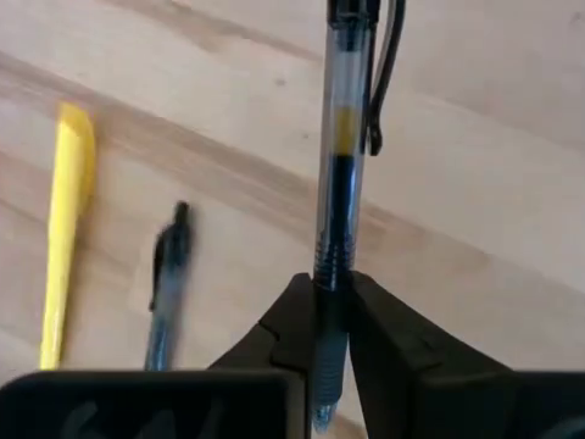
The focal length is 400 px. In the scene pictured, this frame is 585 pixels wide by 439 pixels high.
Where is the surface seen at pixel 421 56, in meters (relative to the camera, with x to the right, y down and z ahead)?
(0.055, -0.069, 0.167)

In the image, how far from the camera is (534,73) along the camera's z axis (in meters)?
0.162

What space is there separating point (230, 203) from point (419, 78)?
10.0cm

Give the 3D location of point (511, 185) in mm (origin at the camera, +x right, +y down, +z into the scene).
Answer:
(95, -14, 170)

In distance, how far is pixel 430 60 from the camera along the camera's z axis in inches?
6.56

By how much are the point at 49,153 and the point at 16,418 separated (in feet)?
0.659

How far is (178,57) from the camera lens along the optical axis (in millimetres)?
181

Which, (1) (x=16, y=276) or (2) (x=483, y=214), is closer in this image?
(2) (x=483, y=214)

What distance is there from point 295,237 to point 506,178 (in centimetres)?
9.5

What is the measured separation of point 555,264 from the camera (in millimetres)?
171

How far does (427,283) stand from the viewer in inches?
7.13

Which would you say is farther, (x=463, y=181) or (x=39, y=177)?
(x=39, y=177)

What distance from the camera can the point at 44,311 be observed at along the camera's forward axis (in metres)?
0.213

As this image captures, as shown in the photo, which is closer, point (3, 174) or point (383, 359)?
point (383, 359)

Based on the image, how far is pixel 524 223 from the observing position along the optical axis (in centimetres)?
17.1

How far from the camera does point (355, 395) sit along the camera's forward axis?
0.189 meters

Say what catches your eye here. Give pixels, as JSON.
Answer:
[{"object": "clear-barrelled pen", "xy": [338, 160]}]

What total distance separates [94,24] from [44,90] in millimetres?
43
